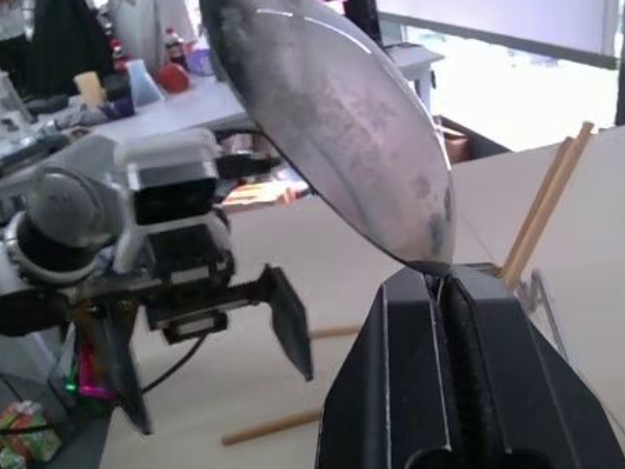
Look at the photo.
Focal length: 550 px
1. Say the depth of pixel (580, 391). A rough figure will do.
6 cm
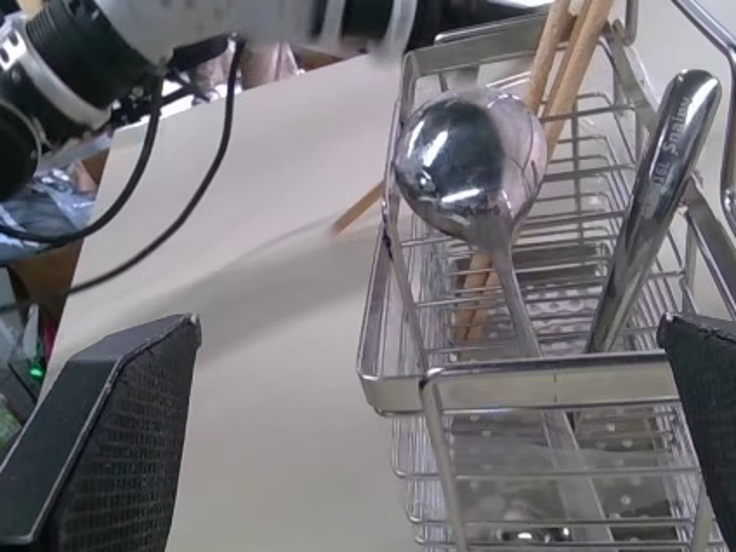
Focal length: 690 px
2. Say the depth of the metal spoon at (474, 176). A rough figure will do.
19 cm
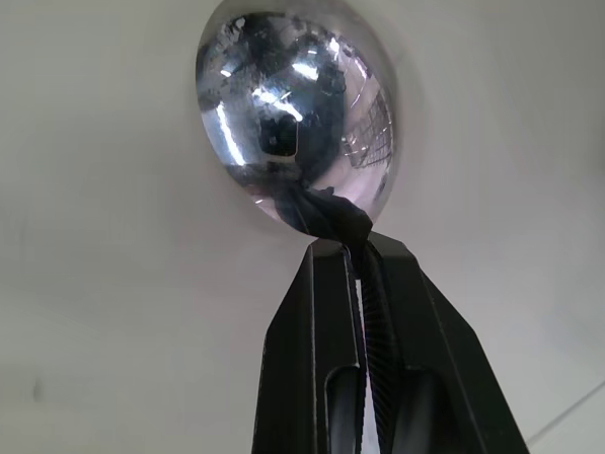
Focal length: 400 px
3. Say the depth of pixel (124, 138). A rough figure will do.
8 cm
